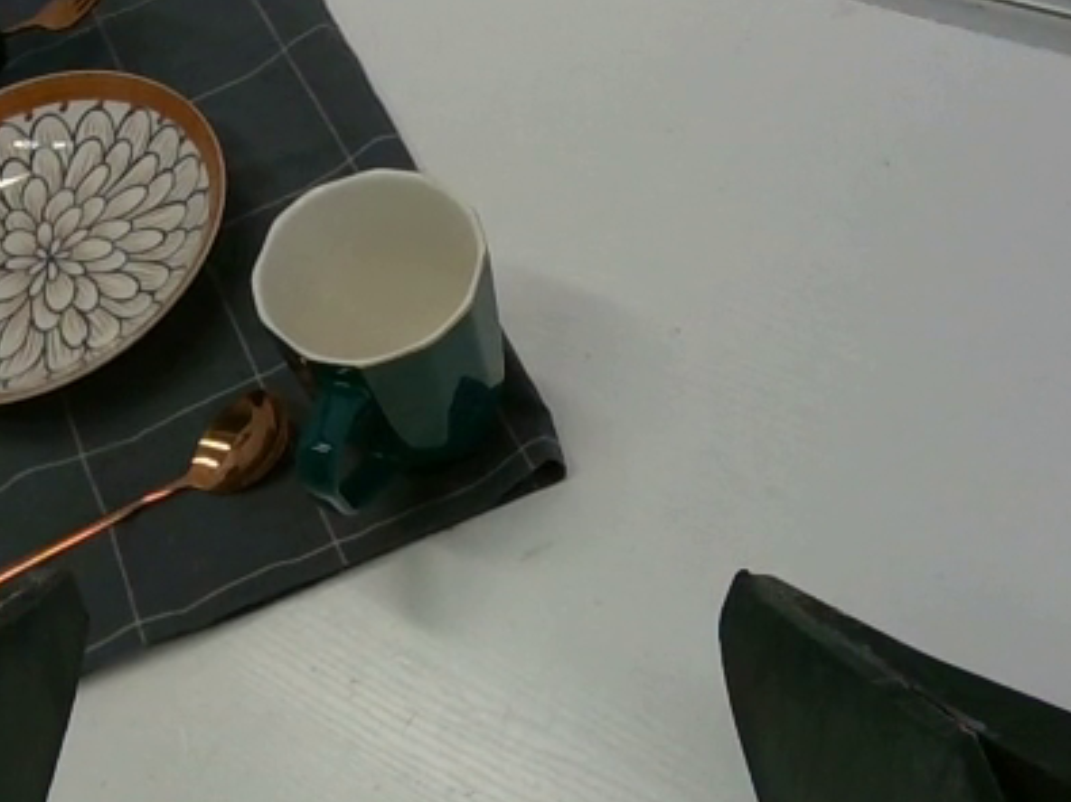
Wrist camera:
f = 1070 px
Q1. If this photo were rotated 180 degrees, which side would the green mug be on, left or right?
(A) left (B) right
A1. B

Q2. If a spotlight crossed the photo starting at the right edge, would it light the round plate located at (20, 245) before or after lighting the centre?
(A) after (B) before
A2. A

